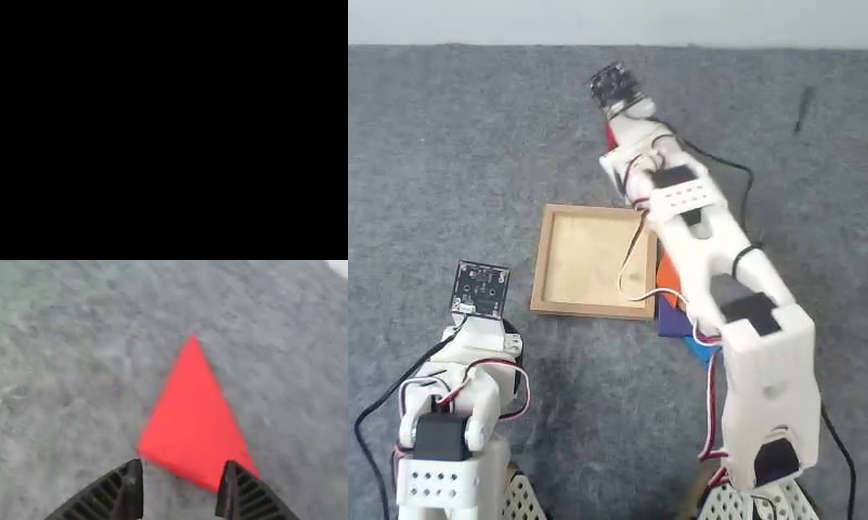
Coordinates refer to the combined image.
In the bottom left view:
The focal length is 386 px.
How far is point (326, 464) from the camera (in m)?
0.198
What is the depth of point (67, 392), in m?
0.186
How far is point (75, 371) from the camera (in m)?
0.190
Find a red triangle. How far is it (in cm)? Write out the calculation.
Position in the image: (191, 415)
Edges: (137, 447), (228, 405)
Size in pixels = sqrt((228 - 137)^2 + (447 - 405)^2) = 100 px
True size: about 5.2 cm
Depth = focal length * true size / size in pixels = 386 * 5.2 / 100 = 20.1 cm
